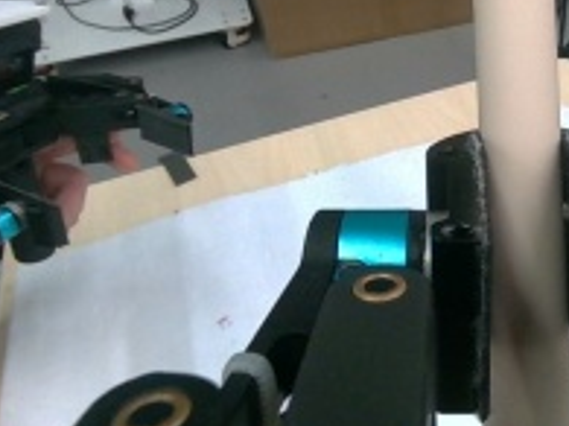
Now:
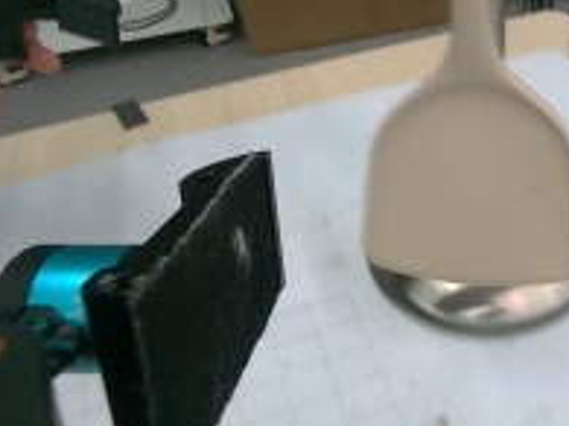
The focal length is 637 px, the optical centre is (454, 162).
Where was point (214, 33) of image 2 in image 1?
[234, 35]
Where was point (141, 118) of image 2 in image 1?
[189, 173]
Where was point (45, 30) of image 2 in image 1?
[71, 32]
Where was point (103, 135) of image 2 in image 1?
[157, 192]
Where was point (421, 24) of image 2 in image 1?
[437, 25]
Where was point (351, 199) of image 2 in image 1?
hidden
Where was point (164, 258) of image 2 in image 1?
on the gripper
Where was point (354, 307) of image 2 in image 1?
hidden
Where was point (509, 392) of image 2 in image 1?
out of view
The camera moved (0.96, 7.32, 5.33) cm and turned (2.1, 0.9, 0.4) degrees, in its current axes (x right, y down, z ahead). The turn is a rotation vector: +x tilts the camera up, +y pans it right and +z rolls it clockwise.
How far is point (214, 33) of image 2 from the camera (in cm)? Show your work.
In image 1: (234, 35)
Lens distortion: small
Without the rotation = (234, 35) rotated by (-2.1, -0.9, -0.4) degrees = (223, 60)
Parallax in y = 60 - 33 = 27 px
Pixels from centre = 60 - 162 = -102 px
Depth = (focal length · move down - pixels from centre · move ahead) / parallax = (637 · 7.32 - (-102) · 5.33) / 27 = (4662.84 - (-543.66)) / 27 = 5206.5 / 27 = 192.8 cm
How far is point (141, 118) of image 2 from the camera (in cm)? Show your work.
In image 1: (189, 173)
Lens distortion: small
Without the rotation = (189, 173) rotated by (-2.1, -0.9, -0.4) degrees = (177, 198)
Parallax in y = 198 - 118 = 80 px
Pixels from centre = 198 - 162 = 36 px
Depth = (focal length · move down - pixels from centre · move ahead) / parallax = (637 · 7.32 - 36 · 5.33) / 80 = (4662.84 - 191.88) / 80 = 4470.96 / 80 = 55.9 cm
